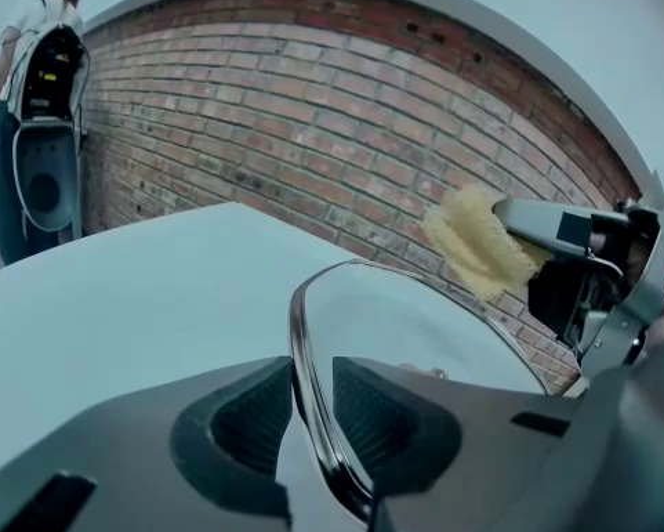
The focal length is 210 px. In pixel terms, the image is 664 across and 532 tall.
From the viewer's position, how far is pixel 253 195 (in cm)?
57.9

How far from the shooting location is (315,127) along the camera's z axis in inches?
19.24

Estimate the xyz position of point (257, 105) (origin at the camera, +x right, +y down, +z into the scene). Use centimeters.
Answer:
(-20.6, -46.2, 48.1)

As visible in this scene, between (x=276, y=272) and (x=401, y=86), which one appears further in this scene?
(x=401, y=86)

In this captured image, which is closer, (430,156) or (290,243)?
(290,243)

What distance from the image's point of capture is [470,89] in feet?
1.280

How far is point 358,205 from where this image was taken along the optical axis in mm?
547

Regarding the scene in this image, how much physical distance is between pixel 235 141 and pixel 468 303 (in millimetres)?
868

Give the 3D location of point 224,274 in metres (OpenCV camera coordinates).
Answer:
(-0.126, 0.011, 0.226)

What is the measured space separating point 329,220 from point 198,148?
504 mm

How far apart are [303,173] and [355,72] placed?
309 mm

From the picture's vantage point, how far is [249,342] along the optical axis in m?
0.167

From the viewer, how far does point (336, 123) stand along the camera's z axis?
47.8 centimetres

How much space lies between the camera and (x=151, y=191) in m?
0.628

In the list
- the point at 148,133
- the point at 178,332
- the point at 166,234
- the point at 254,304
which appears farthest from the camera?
the point at 148,133

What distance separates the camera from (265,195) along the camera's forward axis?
57.4 centimetres

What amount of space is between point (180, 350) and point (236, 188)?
57.3 centimetres

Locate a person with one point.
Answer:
[8,167]
